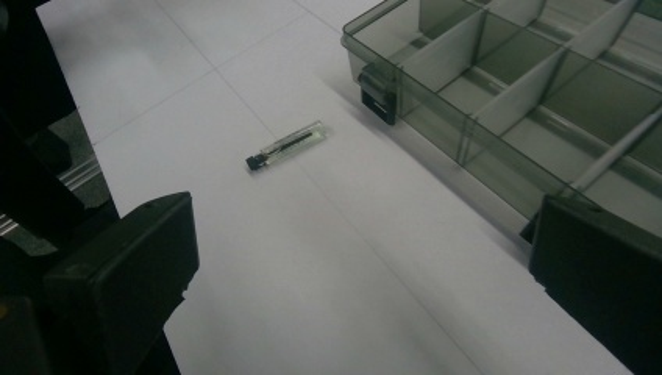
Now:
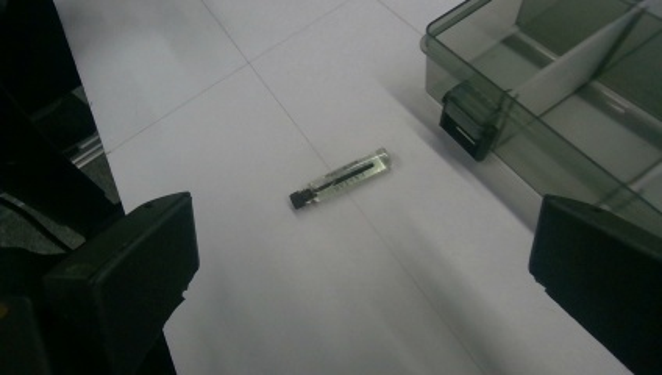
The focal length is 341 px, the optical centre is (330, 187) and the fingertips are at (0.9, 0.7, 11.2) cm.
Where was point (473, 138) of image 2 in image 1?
[383, 106]
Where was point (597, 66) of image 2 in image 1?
[471, 53]
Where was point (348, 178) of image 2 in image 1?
[292, 145]
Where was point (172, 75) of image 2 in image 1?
[151, 81]
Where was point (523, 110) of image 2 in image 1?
[409, 77]
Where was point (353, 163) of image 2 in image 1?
[295, 132]
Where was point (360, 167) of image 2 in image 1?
[301, 135]
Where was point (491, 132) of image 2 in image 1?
[391, 97]
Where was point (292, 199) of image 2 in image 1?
[248, 162]
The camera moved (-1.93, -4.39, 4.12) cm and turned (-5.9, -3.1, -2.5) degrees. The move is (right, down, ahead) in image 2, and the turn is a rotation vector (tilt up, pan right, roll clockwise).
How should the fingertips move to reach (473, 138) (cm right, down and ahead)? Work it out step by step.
In image 1: (383, 106)
Lens distortion: small
Corrected for the turn = (383, 106) rotated by (5.9, 3.1, 2.5) degrees = (408, 70)
Disparity in y = 70 - 138 = -68 px
Pixels from centre = 70 - 187 = -117 px
Depth = (focal length * move down - pixels from centre * move ahead) / disparity = (341 * (-4.39) - (-117) * 4.12) / (-68) = (-1496.99 - (-482.04)) / (-68) = -1014.95 / (-68) = 14.9 cm
Right of the camera = (x - centre x) * depth / focal length = (473 - 330) * 14.9 / 341 = 6.2 cm
Down from the camera = (y - centre y) * depth / focal length = (138 - 187) * 14.9 / 341 = -2.1 cm
Offset = (right, down, depth) - fingertips = (6.2, -2.1, 14.9) - (0.9, 0.7, 11.2) = (5.3, -2.8, 3.7) cm
Between the fingers? no
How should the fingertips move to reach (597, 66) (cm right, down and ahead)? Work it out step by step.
In image 1: (471, 53)
Lens distortion: small
Corrected for the turn = (471, 53) rotated by (5.9, 3.1, 2.5) degrees = (508, 14)
Disparity in x = 508 - 597 = -89 px
Pixels from centre = 508 - 330 = 178 px
Depth = (focal length * move right - pixels from centre * move ahead) / disparity = (341 * (-1.93) - 178 * 4.12) / (-89) = (-658.13 - 733.36) / (-89) = -1391.49 / (-89) = 15.6 cm
Right of the camera ≈ 12.4 cm
Down from the camera ≈ -5.6 cm
Offset = (right, down, depth) - fingertips = (12.4, -5.6, 15.6) - (0.9, 0.7, 11.2) = (11.5, -6.3, 4.4) cm
Between the fingers? no
